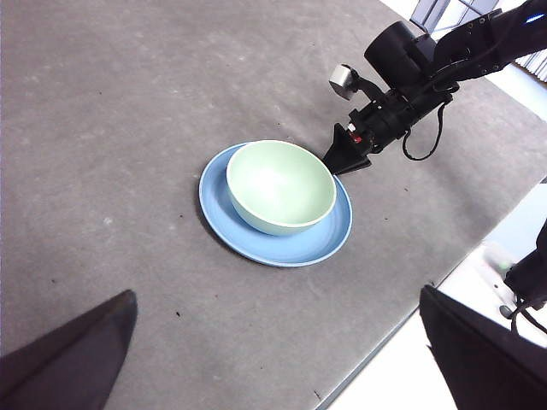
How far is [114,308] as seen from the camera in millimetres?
108

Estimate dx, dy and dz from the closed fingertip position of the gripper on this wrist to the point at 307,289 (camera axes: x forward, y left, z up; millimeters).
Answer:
(322, -30, -68)

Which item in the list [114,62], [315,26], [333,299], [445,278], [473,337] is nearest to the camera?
[473,337]

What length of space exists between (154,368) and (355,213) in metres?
0.318

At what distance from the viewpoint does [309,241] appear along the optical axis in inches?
18.77

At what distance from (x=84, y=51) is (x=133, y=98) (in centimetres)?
12.5

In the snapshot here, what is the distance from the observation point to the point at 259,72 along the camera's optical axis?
27.19 inches

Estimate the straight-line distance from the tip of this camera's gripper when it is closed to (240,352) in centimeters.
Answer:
28.7

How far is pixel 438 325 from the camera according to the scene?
4.27 inches

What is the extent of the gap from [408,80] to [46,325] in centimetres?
46.6

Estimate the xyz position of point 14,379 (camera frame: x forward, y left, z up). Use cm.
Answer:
(7.5, 5.1, -3.4)

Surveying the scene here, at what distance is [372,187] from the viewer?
1.915 feet

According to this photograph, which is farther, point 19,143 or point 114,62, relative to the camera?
point 114,62

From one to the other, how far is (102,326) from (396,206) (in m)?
0.519

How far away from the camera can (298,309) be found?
42.8cm

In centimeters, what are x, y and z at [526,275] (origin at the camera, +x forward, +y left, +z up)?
(50.1, -31.7, -9.0)

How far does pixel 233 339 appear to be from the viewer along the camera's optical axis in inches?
15.31

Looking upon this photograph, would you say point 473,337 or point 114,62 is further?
point 114,62

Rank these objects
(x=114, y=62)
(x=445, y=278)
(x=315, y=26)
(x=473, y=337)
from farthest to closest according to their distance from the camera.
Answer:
(x=315, y=26), (x=114, y=62), (x=445, y=278), (x=473, y=337)

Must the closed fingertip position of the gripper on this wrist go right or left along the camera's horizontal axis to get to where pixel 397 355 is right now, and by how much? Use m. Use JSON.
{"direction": "right", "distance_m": 0.127}

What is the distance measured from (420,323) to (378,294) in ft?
0.190

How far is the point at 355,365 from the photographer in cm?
40.6

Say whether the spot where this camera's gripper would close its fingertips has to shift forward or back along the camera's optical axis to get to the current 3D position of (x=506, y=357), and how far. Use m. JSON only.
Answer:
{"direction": "back", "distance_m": 0.042}

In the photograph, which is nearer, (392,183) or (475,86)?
(392,183)

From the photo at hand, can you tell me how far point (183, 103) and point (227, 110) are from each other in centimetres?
6.7

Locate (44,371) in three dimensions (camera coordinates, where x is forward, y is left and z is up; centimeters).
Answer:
(8.2, 4.9, -3.5)

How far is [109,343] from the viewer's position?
105 millimetres
